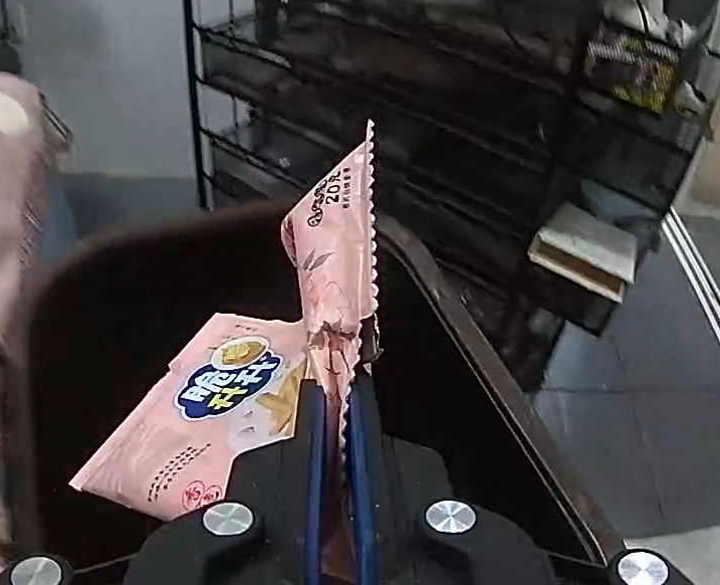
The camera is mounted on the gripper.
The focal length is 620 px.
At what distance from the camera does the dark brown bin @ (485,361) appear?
That's 26.7 cm.
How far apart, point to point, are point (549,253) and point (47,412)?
Roughly 40.7 cm.
